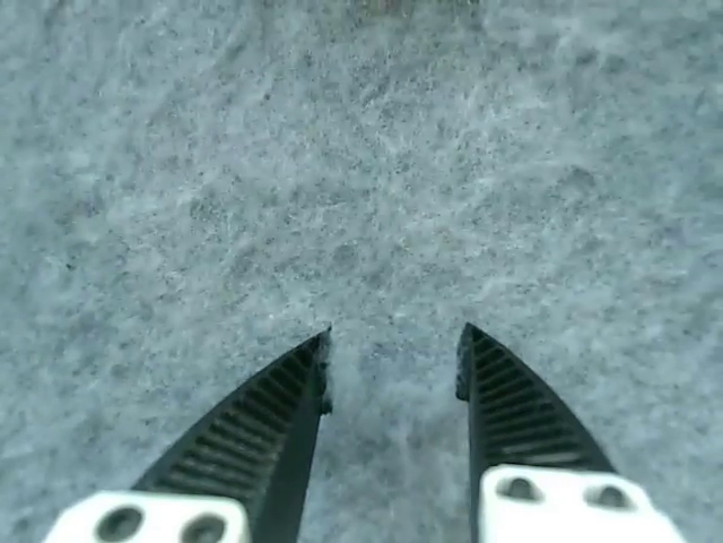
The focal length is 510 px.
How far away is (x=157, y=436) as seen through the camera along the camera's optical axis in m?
0.141

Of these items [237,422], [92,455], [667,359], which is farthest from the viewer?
[92,455]

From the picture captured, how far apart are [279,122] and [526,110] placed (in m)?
0.066

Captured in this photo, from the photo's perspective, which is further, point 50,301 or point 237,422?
point 50,301

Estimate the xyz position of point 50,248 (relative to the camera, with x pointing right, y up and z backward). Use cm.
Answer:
(-9.0, 0.7, -14.9)

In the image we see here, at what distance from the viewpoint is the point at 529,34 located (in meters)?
0.132

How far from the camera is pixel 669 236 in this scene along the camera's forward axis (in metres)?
0.124

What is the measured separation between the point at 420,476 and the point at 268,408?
0.050 meters

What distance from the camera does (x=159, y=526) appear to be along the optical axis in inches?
2.81

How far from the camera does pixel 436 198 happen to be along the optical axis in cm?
13.3

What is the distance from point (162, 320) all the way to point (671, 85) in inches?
5.74

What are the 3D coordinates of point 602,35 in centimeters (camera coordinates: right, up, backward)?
(6.1, 5.9, -12.9)

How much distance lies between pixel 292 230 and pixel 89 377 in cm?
7.1

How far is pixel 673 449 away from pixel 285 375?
0.093 meters

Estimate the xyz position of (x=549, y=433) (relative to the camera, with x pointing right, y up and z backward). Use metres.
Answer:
(0.033, -0.028, -0.089)

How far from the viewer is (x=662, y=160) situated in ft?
0.411

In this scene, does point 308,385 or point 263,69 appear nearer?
point 308,385

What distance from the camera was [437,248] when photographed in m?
0.132

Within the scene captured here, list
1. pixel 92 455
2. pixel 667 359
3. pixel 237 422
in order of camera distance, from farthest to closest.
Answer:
pixel 92 455 → pixel 667 359 → pixel 237 422

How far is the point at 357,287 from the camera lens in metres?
0.135

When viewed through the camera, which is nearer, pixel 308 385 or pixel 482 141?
pixel 308 385

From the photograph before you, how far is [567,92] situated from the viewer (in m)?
0.130

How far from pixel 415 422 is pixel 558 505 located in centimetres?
6.0
